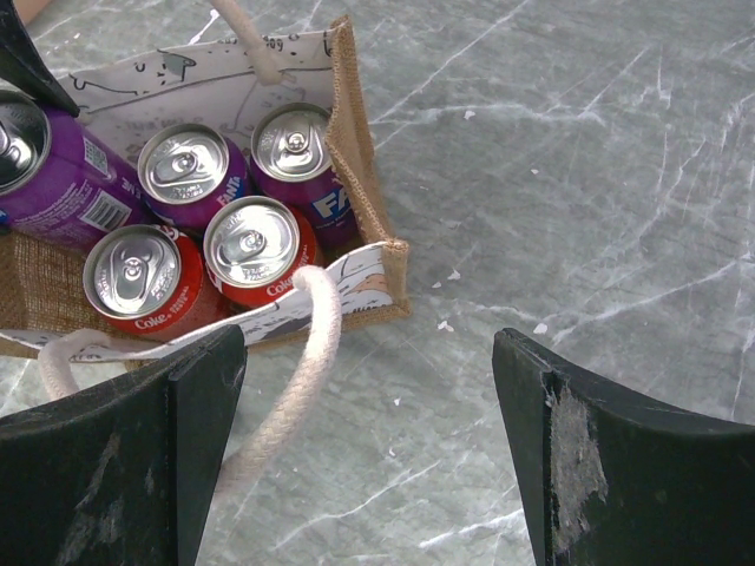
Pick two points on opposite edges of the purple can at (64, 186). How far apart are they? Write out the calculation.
Physical size ≈ 6.0 cm
Endpoints: (42, 239), (87, 132)
Apparent size = √((87 − 42)² + (239 − 132)²) = 116 px
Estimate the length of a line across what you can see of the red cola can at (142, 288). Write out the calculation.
Physical size ≈ 6.0 cm
Endpoints: (100, 312), (200, 257)
Apparent size = √((200 − 100)² + (312 − 257)²) = 114 px
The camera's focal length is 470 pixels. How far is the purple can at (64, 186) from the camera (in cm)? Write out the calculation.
Distance = focal length × physical size / apparent size = 470 × 6.0 / 116 = 24.3 cm
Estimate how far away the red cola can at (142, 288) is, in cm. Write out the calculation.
Distance = focal length × physical size / apparent size = 470 × 6.0 / 114 = 24.7 cm
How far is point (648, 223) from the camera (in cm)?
37.7
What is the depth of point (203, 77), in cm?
25.8
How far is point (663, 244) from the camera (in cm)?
37.2
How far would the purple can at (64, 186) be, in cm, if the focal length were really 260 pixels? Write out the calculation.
Distance = focal length × physical size / apparent size = 260 × 6.0 / 116 = 13.4 cm
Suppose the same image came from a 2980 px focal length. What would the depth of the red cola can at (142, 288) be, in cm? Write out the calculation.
Distance = focal length × physical size / apparent size = 2980 × 6.0 / 114 = 156.8 cm
